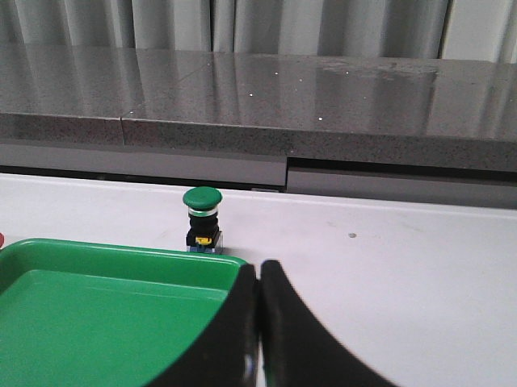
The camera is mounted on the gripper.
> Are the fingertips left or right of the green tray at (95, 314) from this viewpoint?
right
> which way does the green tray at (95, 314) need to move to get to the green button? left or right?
right
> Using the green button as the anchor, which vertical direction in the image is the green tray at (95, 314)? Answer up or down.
down
